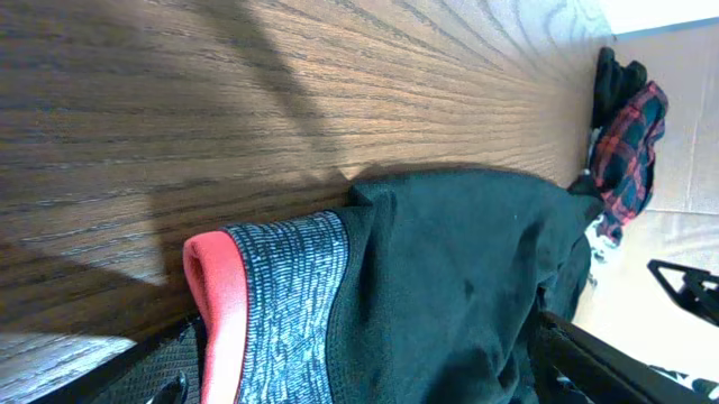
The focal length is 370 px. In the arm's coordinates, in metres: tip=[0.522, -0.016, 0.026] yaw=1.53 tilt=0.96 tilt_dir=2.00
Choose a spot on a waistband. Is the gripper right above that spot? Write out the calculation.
Waistband: pixel (285, 303)
Where the gripper would land: (315, 316)
Offset right in the picture ≈ -0.010 m
Offset up in the picture ≈ 0.008 m
Picture right, in the arm's axes = (cos(yaw), sin(yaw)) = (cos(1.53), sin(1.53)) = (0.041, 0.999)
Picture up, in the arm's axes = (-sin(yaw), cos(yaw)) = (-0.999, 0.041)
Move = offset right × picture right + offset up × picture up = -0.010 × (0.041, 0.999) + 0.008 × (-0.999, 0.041) = (-0.008, -0.010) m
Goal = tip + move = (0.522, -0.016) + (-0.008, -0.010) = (0.514, -0.026) m
Distance to move = √((-0.008)² + (-0.010)²) = 0.013 m
Lined up (within 0.02 m)? 0.013 < 0.02, so yes
